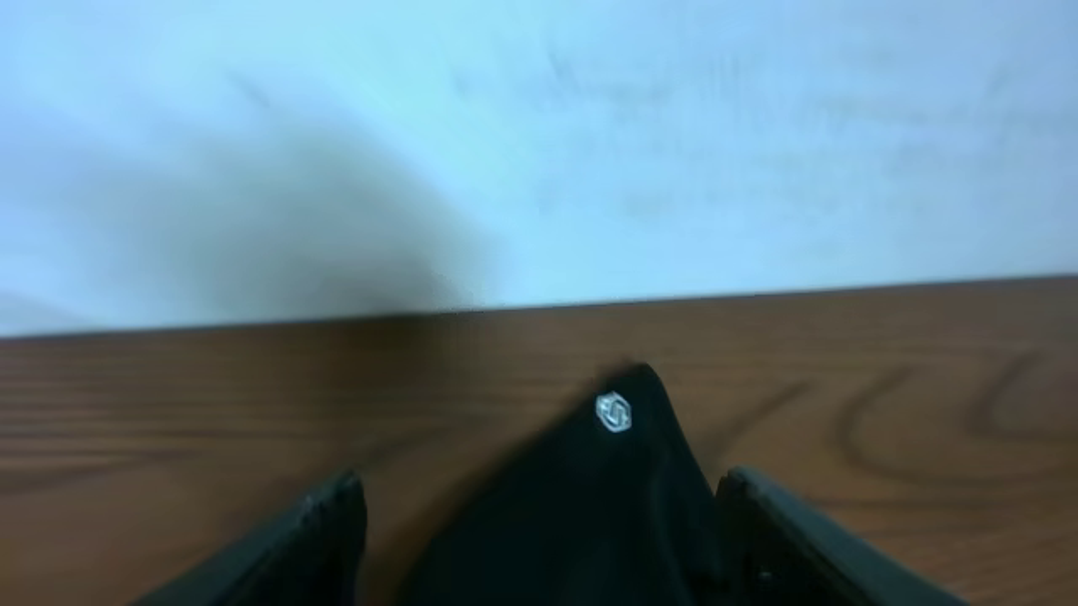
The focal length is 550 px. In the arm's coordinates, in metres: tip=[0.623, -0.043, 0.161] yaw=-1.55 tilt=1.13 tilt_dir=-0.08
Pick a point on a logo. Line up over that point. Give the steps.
Logo: at (612, 404)
Spot straight below the gripper: below the picture
Error right in the picture ≈ 0.073 m
Error up in the picture ≈ 0.104 m
Picture right, in the arm's axes = (cos(yaw), sin(yaw)) = (cos(-1.55), sin(-1.55)) = (0.021, -1.000)
Picture up, in the arm's axes = (-sin(yaw), cos(yaw)) = (1.000, 0.021)
Move = error right · picture right + error up · picture up = 0.073 · (0.021, -1.000) + 0.104 · (1.000, 0.021) = (0.106, -0.071) m
New position = tip + move = (0.623, -0.043) + (0.106, -0.071) = (0.729, -0.114) m
Distance to move = √(0.106² + (-0.071)²) = 0.128 m
Already lined up (within 0.02 m)? 0.128 ≥ 0.02, so no
